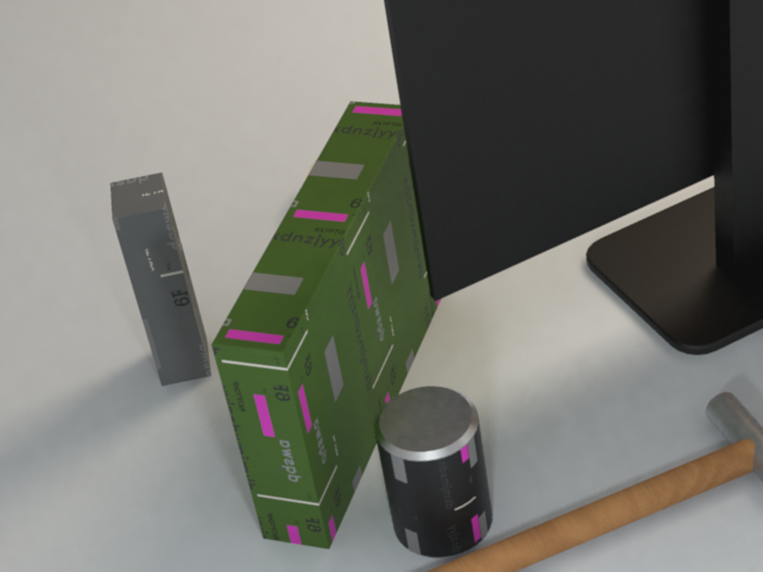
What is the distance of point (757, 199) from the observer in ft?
4.69

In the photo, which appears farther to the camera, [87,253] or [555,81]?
[87,253]

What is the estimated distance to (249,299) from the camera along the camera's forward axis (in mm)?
1239

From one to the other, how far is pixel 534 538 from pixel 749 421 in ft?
0.63

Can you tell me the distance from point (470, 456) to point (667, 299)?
300 millimetres

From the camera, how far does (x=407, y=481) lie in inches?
49.00

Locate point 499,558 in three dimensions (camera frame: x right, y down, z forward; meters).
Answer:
(0.083, 0.193, 1.257)

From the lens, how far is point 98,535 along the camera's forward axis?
136.1cm

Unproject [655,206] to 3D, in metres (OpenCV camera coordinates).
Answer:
(0.243, -0.070, 1.575)

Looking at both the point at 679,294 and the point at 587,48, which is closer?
the point at 587,48

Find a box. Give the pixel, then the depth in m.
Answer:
(160, 278), 1.411 m

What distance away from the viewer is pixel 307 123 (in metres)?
1.75

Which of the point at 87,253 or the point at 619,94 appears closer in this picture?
the point at 619,94

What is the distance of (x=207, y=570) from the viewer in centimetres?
131.8

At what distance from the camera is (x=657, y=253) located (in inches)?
59.42

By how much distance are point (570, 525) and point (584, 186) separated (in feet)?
0.88

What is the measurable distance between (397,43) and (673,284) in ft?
1.27

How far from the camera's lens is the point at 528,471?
1350mm
